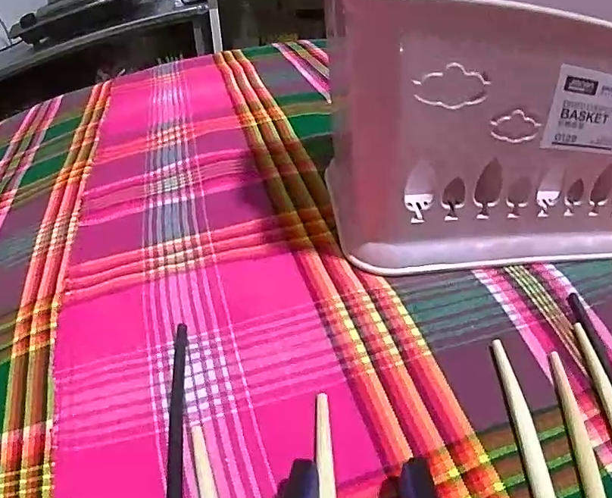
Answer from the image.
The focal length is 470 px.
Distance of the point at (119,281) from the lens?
~195mm
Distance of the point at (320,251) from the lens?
~200mm
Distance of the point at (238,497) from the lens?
~118mm
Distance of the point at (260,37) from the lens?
~1299mm
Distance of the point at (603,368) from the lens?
~141mm
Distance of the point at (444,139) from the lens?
~154mm
